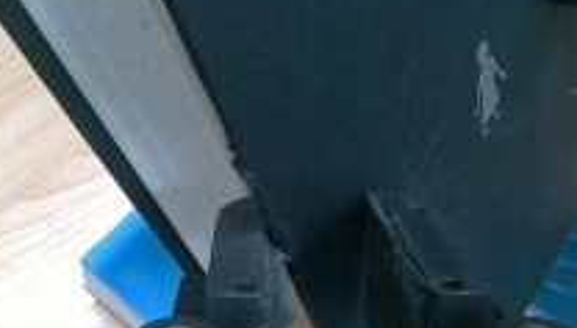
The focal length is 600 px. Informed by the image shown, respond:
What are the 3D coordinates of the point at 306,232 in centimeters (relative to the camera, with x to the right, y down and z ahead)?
(0.3, 1.0, 9.1)

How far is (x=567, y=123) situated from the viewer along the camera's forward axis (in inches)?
7.76

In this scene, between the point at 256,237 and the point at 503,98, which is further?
the point at 503,98

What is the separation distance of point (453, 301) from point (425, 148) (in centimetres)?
5.3

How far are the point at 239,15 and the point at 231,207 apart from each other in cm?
2.8

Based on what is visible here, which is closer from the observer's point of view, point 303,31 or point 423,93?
point 303,31

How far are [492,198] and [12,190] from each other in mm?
190

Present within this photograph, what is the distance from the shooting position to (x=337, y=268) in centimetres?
9.9

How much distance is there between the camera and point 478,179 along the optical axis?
15.1 centimetres

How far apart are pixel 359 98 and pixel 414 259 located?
0.096ft

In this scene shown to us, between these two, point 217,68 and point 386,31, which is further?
point 386,31

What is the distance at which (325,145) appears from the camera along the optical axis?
9.1 cm

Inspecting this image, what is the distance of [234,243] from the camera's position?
8.1 centimetres

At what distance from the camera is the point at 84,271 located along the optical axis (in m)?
0.208

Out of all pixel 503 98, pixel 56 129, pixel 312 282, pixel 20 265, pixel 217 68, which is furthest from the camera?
pixel 56 129

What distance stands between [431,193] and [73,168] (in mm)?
179

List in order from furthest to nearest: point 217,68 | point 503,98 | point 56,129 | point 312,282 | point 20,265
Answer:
point 56,129, point 20,265, point 503,98, point 312,282, point 217,68

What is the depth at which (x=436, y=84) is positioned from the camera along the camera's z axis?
0.114 m

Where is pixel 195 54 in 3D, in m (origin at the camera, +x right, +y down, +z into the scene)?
(-0.011, -0.013, 0.073)

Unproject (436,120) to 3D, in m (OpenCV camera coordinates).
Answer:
(0.028, -0.008, 0.118)

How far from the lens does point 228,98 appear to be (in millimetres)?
77

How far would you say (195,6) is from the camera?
0.233ft

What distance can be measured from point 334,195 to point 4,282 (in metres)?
0.185
